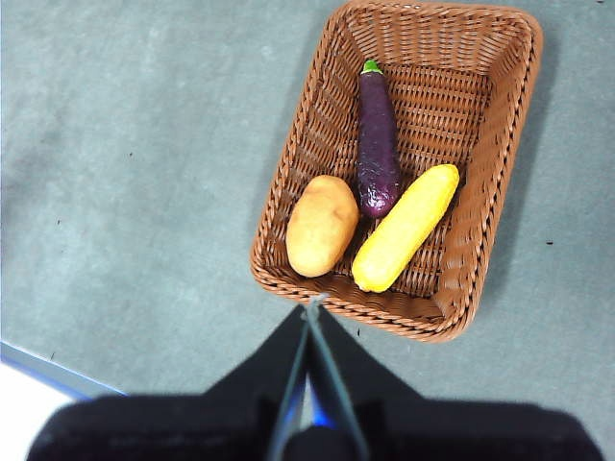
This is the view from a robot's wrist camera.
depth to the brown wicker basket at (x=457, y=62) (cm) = 42.1
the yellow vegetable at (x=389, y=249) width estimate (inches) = 1.5
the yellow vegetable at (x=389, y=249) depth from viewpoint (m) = 0.361
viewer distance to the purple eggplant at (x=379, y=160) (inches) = 15.2
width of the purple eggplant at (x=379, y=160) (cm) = 3.3
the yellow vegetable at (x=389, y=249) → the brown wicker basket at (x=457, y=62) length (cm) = 20.3
